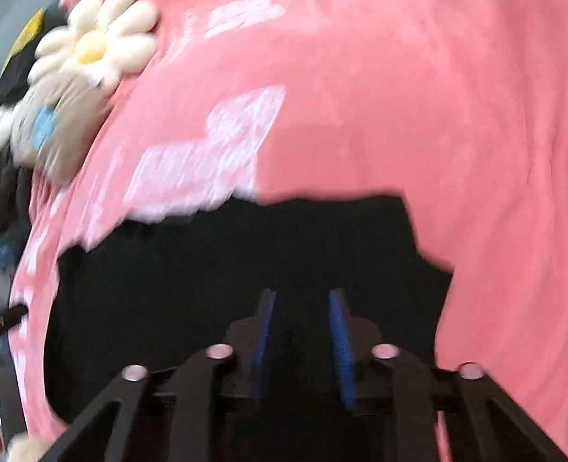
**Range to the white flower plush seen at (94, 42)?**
The white flower plush seen at (94, 42) is at a depth of 64.1cm.

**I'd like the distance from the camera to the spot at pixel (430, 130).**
The camera depth at the spot at pixel (430, 130) is 24.4cm.

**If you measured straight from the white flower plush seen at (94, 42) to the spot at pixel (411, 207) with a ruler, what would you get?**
The vector from the white flower plush seen at (94, 42) to the spot at pixel (411, 207) has a length of 104.9cm.

